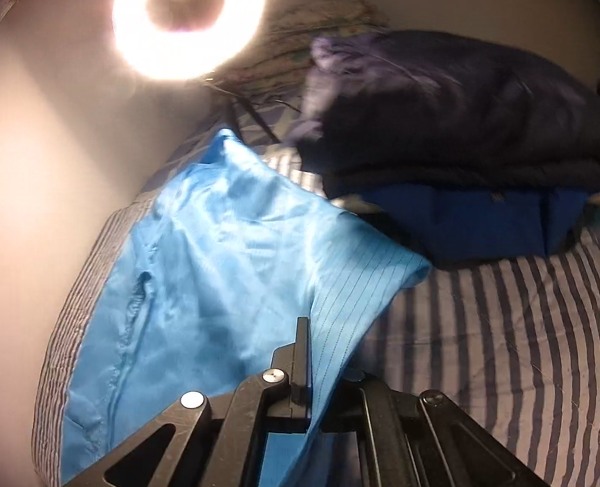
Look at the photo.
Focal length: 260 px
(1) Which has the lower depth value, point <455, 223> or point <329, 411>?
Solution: Point <329, 411> is nearer.
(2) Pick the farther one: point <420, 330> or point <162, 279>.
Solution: The farther one is point <162, 279>.
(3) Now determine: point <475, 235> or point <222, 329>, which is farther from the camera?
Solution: Point <222, 329> is deeper.
